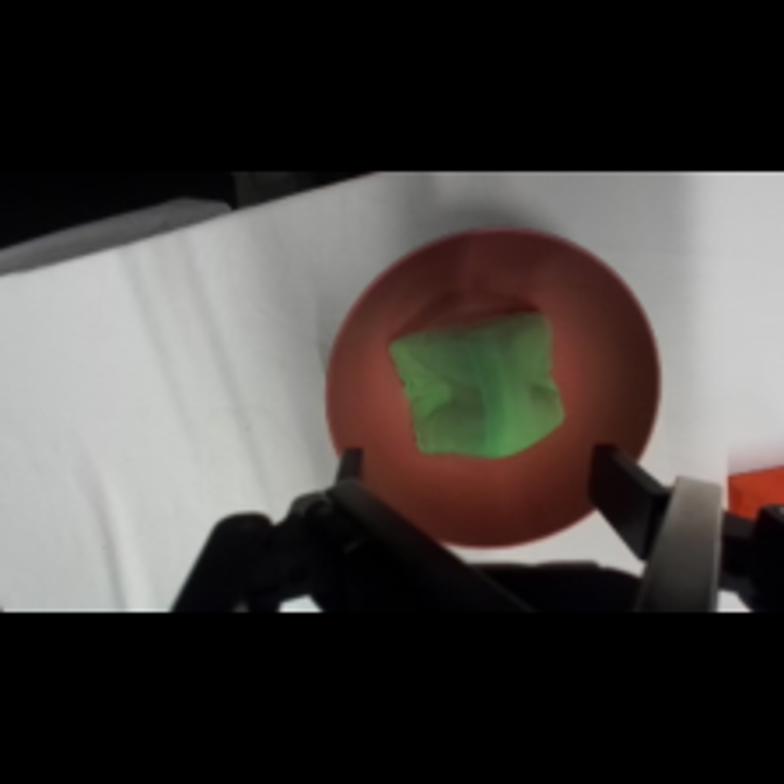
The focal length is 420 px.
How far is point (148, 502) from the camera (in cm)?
30.8
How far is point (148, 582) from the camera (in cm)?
32.6
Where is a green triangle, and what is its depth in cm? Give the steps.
Pixel: (477, 383)
Endpoints: (410, 404), (551, 378)
Apparent size = √((551 − 410)² + (404 − 378)²) = 143 px
Real size ≈ 8.7 cm
Depth = focal length × real size ÷ apparent size = 420 × 8.7 ÷ 143 = 25.6 cm
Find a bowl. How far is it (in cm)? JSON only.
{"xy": [358, 411], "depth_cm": 25.1}
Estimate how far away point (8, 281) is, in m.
0.27
